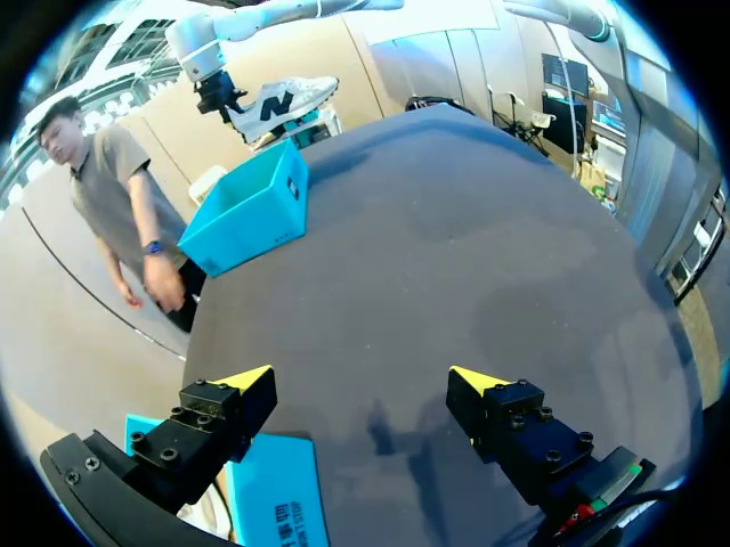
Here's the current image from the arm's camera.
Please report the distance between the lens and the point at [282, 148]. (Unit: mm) About 667 millimetres.
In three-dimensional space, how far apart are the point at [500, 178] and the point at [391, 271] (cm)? About 33 centimetres.
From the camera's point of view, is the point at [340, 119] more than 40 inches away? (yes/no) Yes.
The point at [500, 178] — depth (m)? About 0.43 metres.
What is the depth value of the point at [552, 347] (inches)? About 9 inches.
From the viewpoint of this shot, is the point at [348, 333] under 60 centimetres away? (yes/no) Yes.
